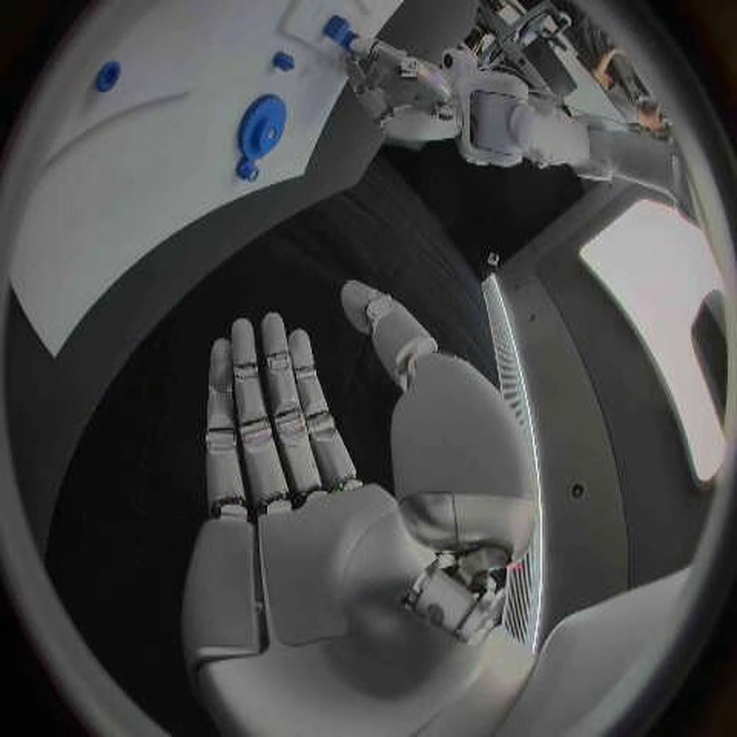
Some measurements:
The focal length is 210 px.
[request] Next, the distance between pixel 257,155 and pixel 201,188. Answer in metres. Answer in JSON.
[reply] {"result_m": 0.064}
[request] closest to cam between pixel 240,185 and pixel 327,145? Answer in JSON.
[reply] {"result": "pixel 240,185"}
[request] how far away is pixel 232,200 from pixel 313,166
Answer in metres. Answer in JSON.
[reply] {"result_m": 0.204}
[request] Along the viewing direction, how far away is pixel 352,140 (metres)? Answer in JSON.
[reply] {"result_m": 0.360}
